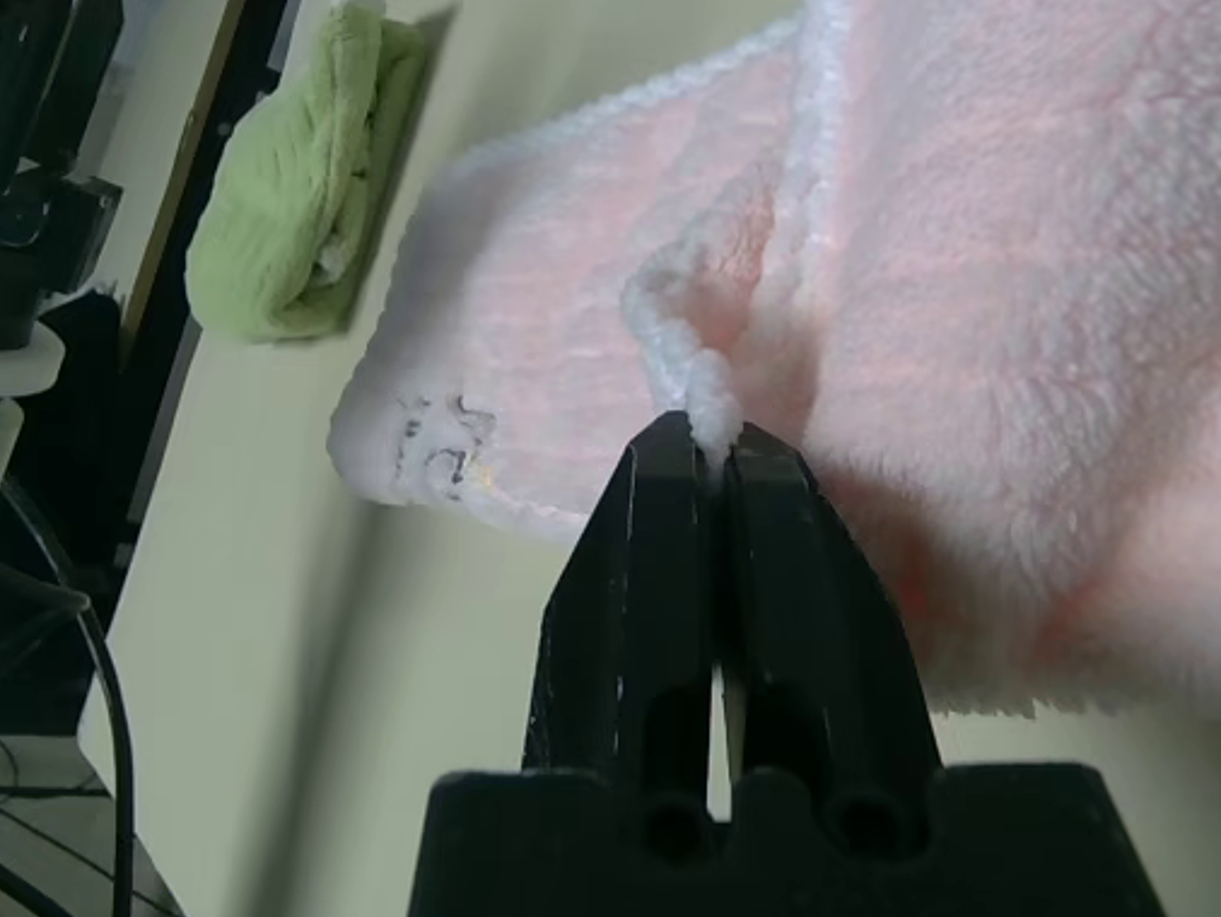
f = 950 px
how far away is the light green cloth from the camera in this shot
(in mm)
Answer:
416
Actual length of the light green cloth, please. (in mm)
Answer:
156
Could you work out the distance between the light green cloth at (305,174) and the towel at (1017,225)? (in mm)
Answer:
359
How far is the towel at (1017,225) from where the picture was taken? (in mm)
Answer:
114
